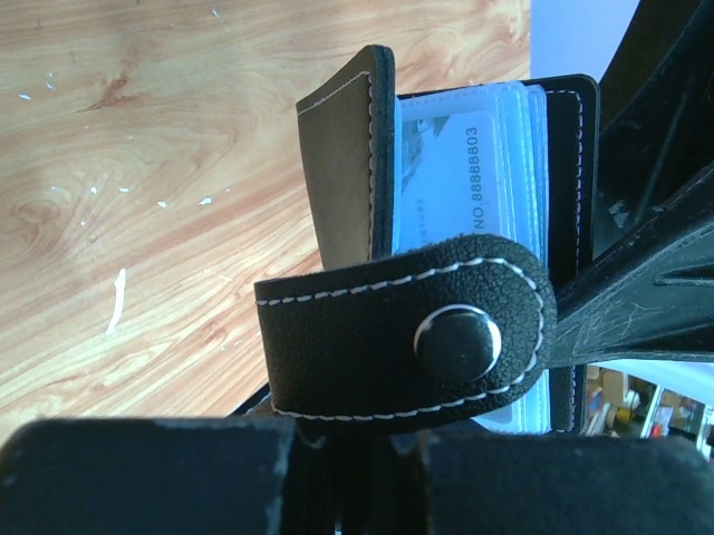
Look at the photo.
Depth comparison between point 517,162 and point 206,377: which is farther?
point 206,377
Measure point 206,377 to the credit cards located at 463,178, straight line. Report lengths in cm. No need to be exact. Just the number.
24
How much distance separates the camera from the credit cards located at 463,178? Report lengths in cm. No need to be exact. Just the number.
10
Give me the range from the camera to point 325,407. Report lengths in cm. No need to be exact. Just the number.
7
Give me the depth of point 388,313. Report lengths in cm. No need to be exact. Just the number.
7
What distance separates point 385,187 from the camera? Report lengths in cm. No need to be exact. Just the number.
10
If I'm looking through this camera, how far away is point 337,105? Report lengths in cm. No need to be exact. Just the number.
11
